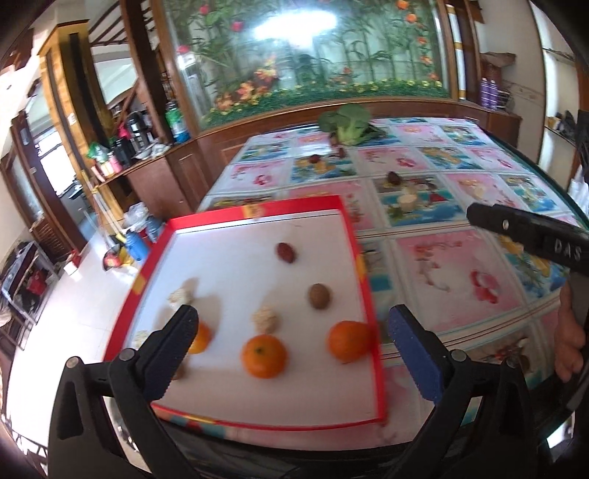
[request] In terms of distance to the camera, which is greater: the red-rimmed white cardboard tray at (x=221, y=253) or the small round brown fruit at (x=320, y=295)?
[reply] the red-rimmed white cardboard tray
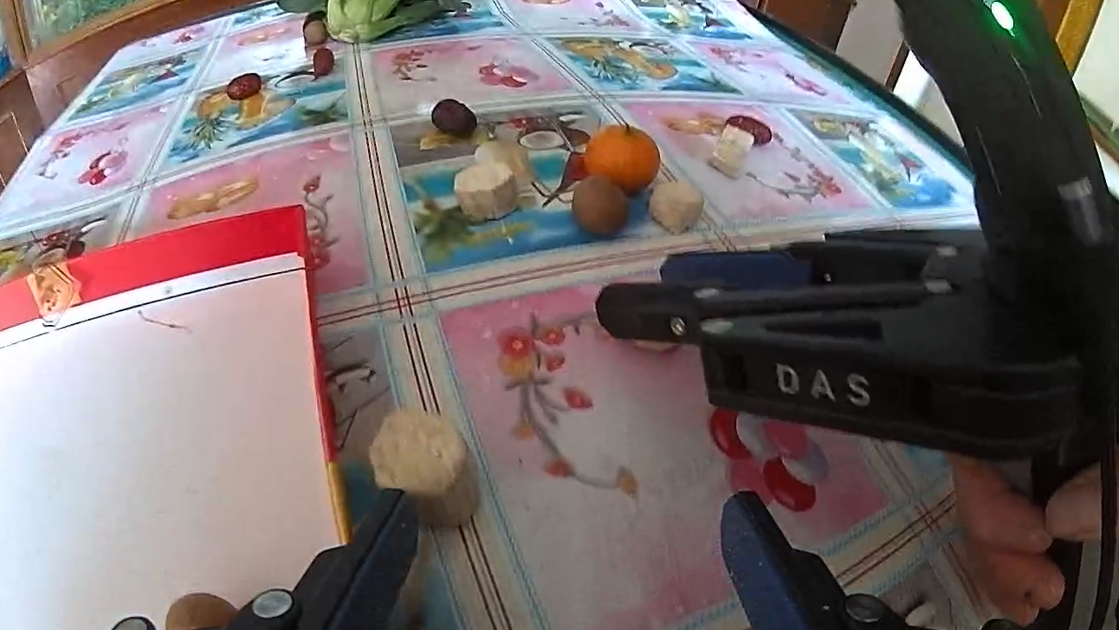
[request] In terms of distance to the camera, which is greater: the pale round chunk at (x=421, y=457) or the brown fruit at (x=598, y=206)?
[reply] the brown fruit
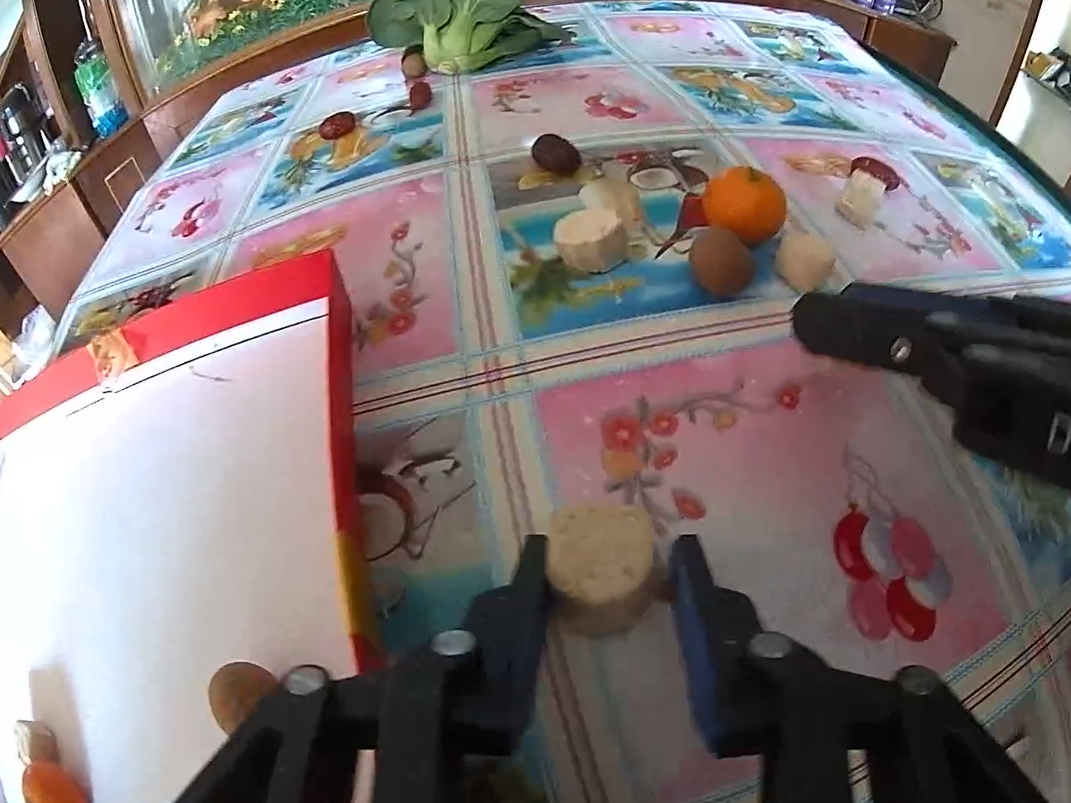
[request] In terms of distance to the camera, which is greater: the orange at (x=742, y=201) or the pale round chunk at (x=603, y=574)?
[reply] the orange
